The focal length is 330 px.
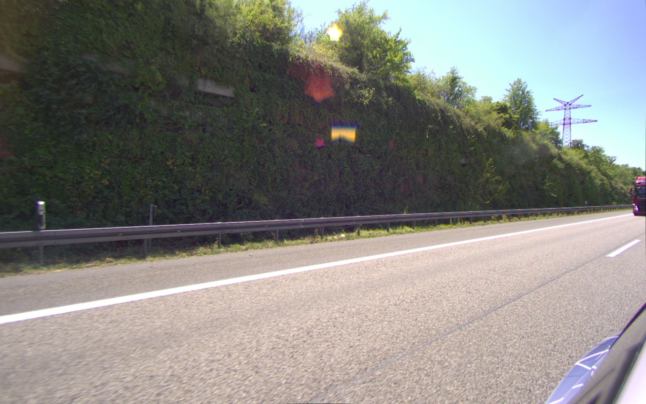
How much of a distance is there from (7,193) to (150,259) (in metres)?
4.48

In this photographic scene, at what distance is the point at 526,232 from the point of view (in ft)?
48.6

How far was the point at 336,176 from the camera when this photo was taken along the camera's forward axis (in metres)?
16.8

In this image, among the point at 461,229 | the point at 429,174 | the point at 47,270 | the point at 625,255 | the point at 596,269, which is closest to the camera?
the point at 47,270

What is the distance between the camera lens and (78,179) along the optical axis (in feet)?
31.9

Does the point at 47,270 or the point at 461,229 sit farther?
the point at 461,229

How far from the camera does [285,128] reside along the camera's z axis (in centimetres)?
1535

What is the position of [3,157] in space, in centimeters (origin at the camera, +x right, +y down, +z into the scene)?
(-855, -106, 905)

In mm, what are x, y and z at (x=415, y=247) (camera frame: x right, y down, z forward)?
(2943, 1436, 10120)

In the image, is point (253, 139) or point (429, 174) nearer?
point (253, 139)

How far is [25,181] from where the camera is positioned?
8978mm

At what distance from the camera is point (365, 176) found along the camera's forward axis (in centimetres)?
1816

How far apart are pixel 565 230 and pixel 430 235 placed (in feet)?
24.8

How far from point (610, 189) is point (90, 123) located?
7705cm

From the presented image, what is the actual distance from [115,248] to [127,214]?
4.15 ft

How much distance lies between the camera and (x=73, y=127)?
32.5ft

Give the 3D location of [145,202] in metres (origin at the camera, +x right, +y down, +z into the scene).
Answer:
(-5.62, 0.13, 10.83)

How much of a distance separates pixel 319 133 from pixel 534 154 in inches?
1236

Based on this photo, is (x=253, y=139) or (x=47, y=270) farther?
(x=253, y=139)

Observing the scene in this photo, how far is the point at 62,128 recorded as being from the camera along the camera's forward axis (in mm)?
9569

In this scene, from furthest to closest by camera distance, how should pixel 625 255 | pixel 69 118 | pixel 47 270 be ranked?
pixel 69 118, pixel 625 255, pixel 47 270

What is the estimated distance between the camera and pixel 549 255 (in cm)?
879

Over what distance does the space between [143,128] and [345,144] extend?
9569mm
